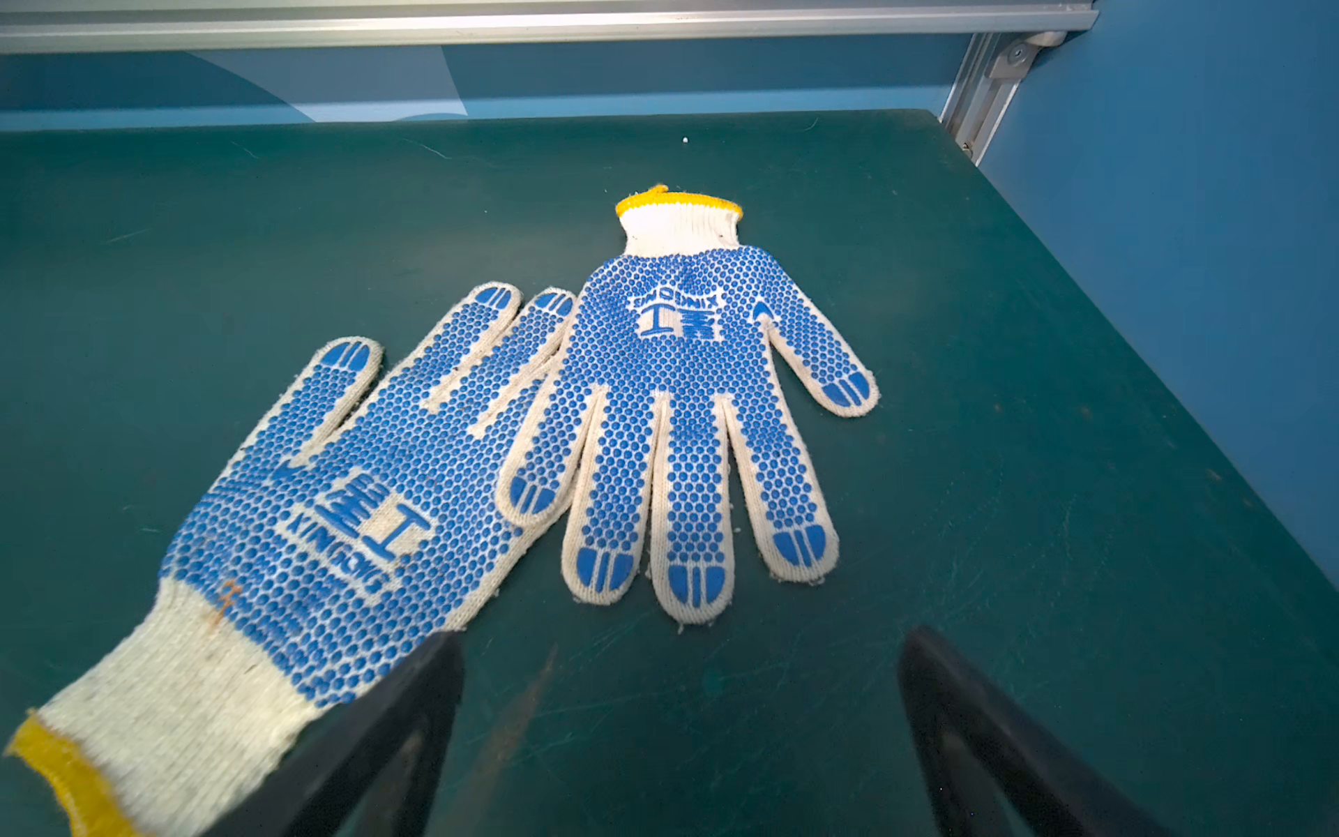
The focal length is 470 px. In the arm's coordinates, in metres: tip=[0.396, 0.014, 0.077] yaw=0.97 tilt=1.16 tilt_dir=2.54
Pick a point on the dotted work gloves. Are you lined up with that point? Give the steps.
Dotted work gloves: pixel (653, 405)
Spot straight below the gripper: (665, 703)
Gap right in the image ≈ -0.007 m
Gap up in the image ≈ 0.100 m
Image right, in the arm's axes = (cos(yaw), sin(yaw)) = (cos(0.97), sin(0.97)) = (0.565, 0.825)
Image up, in the arm's axes = (-sin(yaw), cos(yaw)) = (-0.825, 0.565)
Move = gap right × image right + gap up × image up = -0.007 × (0.565, 0.825) + 0.100 × (-0.825, 0.565) = (-0.086, 0.051) m
New position = tip + move = (0.396, 0.014) + (-0.086, 0.051) = (0.310, 0.065) m
Distance to move = √((-0.086)² + 0.051²) = 0.100 m
Lined up (within 0.02 m)? 0.100 ≥ 0.02, so no
